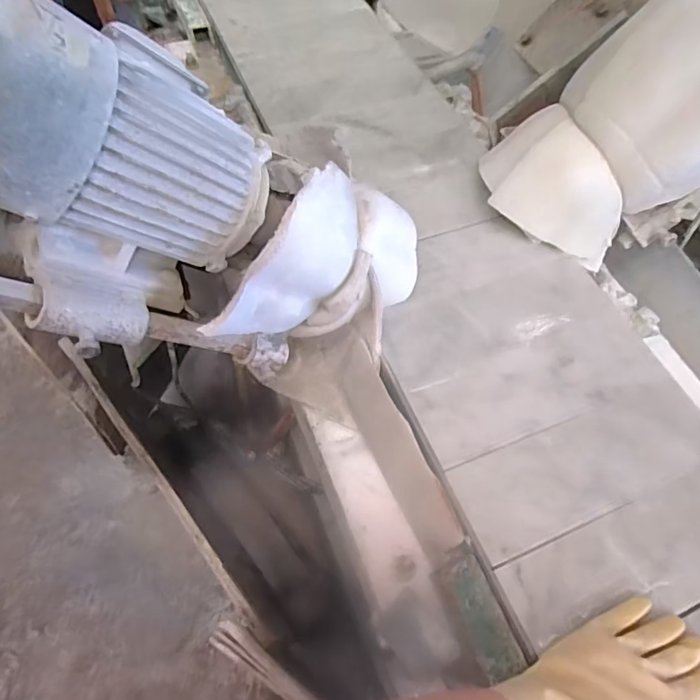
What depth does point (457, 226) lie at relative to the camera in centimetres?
70.9

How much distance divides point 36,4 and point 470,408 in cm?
51.1

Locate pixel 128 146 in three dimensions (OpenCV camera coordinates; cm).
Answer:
(-16.9, -15.5, 38.4)

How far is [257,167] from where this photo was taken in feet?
1.568

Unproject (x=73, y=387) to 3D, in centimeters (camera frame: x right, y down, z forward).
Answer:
(-52.1, 7.1, 95.0)

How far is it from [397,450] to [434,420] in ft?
0.181

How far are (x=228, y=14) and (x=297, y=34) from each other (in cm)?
15.8

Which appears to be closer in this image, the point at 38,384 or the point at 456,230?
the point at 456,230

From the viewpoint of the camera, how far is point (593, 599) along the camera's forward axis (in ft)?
1.534

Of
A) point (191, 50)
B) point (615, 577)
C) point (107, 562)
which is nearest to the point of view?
point (615, 577)

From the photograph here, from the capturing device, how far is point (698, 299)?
74.3 cm

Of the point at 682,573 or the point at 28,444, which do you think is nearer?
the point at 682,573

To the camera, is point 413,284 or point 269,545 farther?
point 269,545

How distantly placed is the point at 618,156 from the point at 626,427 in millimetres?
334

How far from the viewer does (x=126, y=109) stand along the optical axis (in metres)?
0.379

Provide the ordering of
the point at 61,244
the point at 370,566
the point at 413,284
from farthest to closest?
the point at 413,284, the point at 370,566, the point at 61,244

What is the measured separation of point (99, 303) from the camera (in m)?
0.443

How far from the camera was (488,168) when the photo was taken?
28.36 inches

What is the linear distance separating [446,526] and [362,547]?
3.99 inches

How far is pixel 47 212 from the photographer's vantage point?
38.7 cm

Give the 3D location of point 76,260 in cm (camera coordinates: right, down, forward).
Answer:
(-23.3, -7.6, 43.0)

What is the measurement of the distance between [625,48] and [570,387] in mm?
397

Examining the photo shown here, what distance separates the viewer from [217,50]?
3.388 ft
